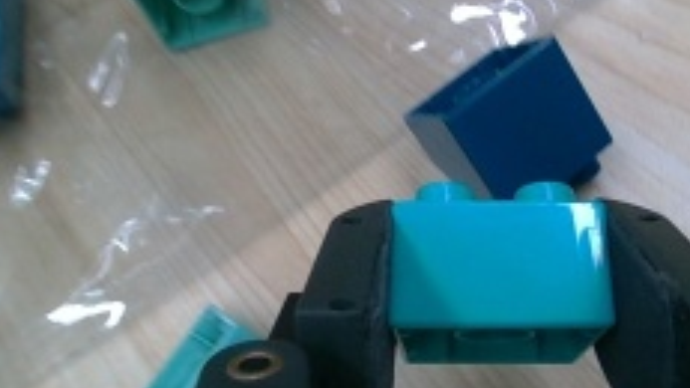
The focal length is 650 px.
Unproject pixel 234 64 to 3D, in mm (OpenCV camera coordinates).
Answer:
(-31, -38, 196)

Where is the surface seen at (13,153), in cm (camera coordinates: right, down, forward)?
(-9.4, -1.1, 20.1)

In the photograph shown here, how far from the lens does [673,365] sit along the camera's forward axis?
0.223ft

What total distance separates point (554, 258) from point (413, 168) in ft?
0.264

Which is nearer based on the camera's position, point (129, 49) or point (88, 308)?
point (88, 308)

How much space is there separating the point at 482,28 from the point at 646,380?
0.127 m

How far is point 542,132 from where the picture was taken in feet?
0.451

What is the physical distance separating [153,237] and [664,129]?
0.133 metres

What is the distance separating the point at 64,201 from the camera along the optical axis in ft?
0.619

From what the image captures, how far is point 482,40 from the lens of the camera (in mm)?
178

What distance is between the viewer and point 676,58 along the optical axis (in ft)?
0.528

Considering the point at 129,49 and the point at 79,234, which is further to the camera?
the point at 129,49

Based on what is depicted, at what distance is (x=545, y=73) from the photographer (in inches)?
5.36

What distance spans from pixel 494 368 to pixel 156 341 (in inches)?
3.19

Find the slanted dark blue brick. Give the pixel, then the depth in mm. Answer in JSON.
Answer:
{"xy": [512, 117], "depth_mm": 136}

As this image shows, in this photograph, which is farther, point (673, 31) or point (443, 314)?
point (673, 31)

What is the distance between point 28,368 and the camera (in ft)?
0.554

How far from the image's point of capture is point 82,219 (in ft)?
0.606
